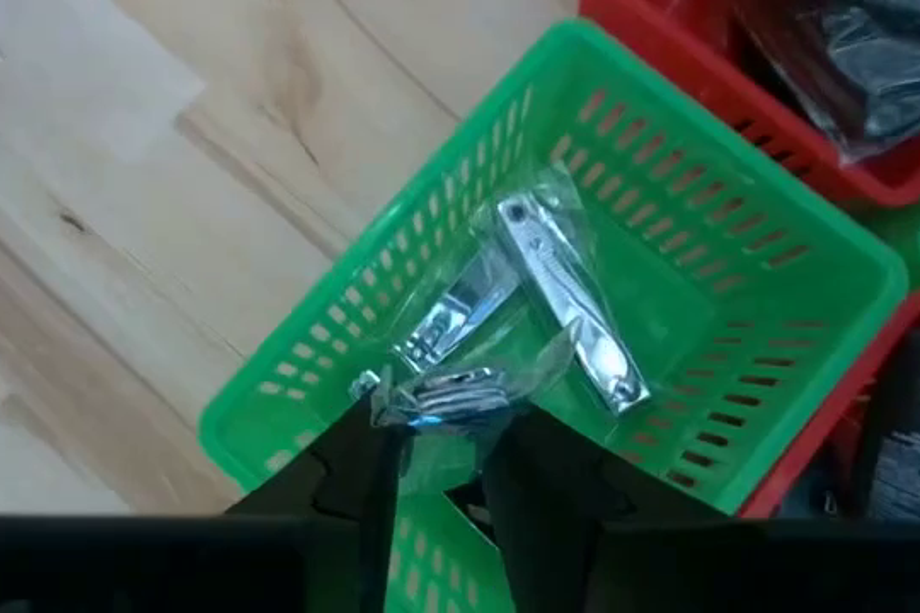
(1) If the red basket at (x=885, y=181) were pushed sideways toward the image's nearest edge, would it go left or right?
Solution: right
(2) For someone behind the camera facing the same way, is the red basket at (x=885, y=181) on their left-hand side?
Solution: no
